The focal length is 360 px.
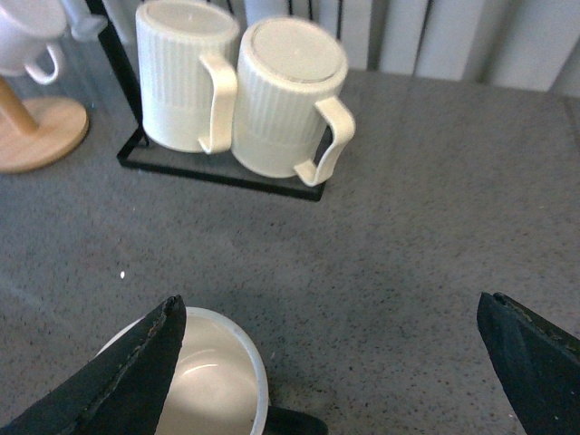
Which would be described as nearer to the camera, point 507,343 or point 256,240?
point 507,343

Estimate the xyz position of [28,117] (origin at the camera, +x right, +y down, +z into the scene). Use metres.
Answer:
(-0.300, -0.120, 0.410)

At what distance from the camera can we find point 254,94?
24.9 cm

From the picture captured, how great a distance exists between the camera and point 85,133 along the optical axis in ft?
1.423

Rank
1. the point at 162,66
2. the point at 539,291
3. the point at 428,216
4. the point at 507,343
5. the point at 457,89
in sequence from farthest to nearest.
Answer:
the point at 457,89 > the point at 428,216 > the point at 539,291 > the point at 162,66 > the point at 507,343

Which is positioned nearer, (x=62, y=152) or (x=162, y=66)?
(x=162, y=66)

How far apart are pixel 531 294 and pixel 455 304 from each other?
0.213 ft

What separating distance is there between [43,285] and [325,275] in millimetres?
247

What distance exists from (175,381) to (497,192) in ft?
1.119

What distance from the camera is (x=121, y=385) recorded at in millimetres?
69

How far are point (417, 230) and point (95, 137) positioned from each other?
0.384 meters

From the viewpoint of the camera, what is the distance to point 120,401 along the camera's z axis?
69mm

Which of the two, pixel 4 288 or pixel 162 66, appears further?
pixel 4 288

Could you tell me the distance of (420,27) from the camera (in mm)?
450

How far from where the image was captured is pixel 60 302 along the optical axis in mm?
302

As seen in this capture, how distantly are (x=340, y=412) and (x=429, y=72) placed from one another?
44.0 cm

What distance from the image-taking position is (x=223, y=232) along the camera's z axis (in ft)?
1.117

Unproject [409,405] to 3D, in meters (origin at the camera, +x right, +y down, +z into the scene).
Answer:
(0.081, 0.126, 0.245)

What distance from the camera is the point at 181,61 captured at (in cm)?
25.8

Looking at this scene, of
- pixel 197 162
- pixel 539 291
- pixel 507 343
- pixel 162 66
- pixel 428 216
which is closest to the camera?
pixel 507 343

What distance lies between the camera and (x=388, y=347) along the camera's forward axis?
27.0 cm

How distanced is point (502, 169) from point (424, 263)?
0.157 metres

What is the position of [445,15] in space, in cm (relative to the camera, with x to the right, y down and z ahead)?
(18.6, -24.8, 43.0)
